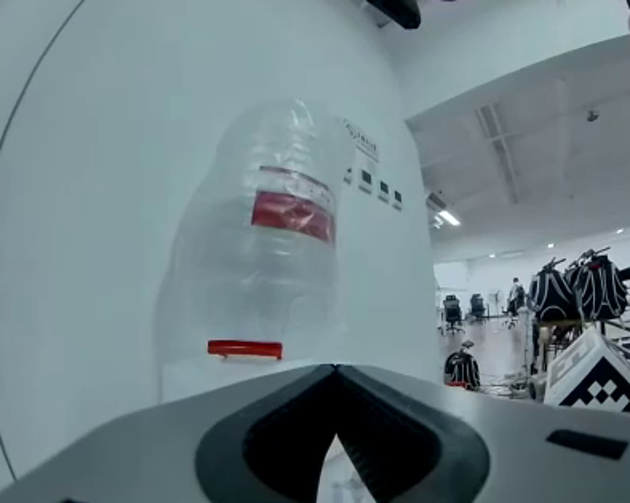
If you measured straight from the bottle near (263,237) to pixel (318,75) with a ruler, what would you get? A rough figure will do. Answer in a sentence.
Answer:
The Euclidean distance from the bottle near (263,237) to pixel (318,75) measures 855 mm.
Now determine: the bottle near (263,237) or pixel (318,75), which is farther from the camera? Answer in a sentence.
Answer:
Of the bottle near (263,237) and pixel (318,75), the one farther from the camera is pixel (318,75).
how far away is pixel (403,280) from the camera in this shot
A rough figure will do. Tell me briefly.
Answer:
The depth at pixel (403,280) is 1111 mm.
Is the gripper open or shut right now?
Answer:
The gripper looks closed, with its fingertips together.
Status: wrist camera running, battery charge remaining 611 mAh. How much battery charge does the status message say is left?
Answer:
The status message says 611 mAh of charge is left.
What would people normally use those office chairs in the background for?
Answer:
Sitting on
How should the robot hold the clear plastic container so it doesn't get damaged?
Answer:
Grip it gently, because the thin plastic could dent if squeezed hard.
